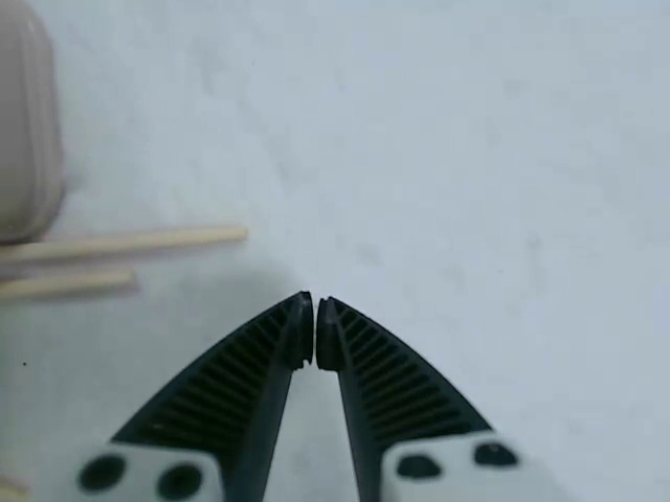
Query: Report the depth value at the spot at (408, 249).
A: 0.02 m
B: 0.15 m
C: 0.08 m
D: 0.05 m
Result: B
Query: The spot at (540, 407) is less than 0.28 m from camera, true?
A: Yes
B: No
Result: A
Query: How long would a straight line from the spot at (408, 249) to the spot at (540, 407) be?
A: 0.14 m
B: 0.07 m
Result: B
